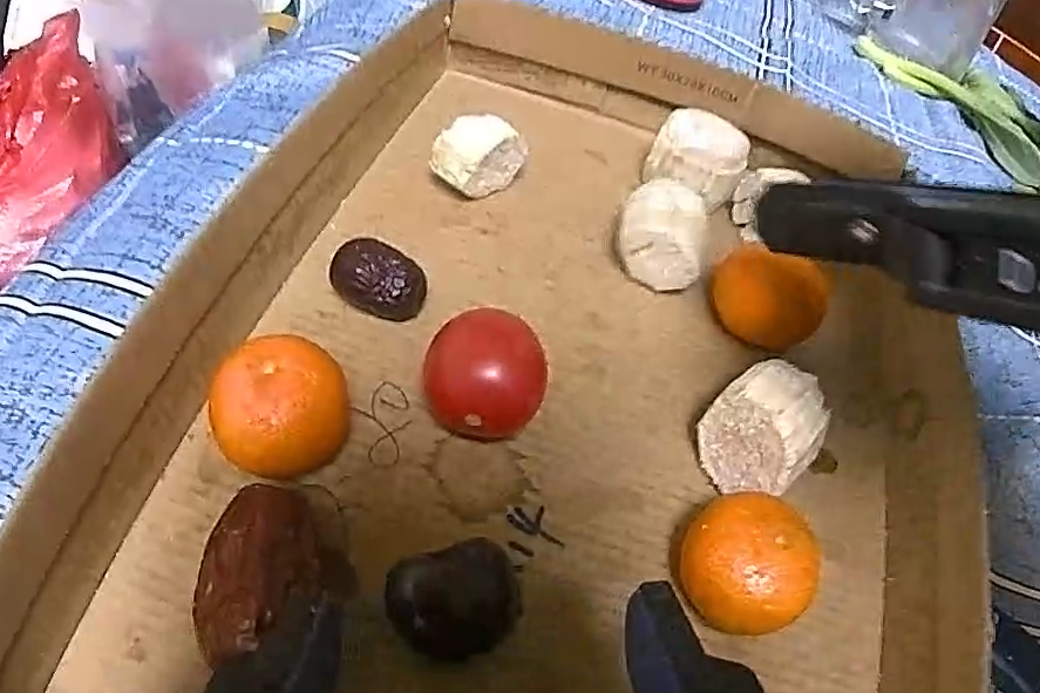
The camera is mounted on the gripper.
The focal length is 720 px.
Question: Can I get the width of the red tomato?
Answer: 29 millimeters

Question: The red tomato — depth?
Answer: 164 millimeters

Question: How far off is the beige chunk near column 765, row 428 from whoever took this picture?
Answer: 166 millimeters

